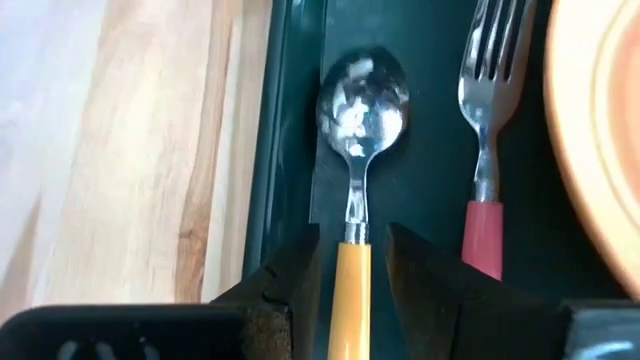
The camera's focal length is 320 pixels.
Input: Pulling a string tight with the spoon near [363, 99] as the anchor and the fork near [490, 88] as the far end, which way does it stretch in the image, left or right?
Output: Right
Input: Suppose the spoon near [363, 99] slid a tiny bit left within the picture. Would its on-screen distance from the fork near [490, 88] grow?
Output: Yes
Input: If you cut the picture in two and binned the half with the part of the plate near [592, 61], which half, right or left, did you bin?
Output: Right
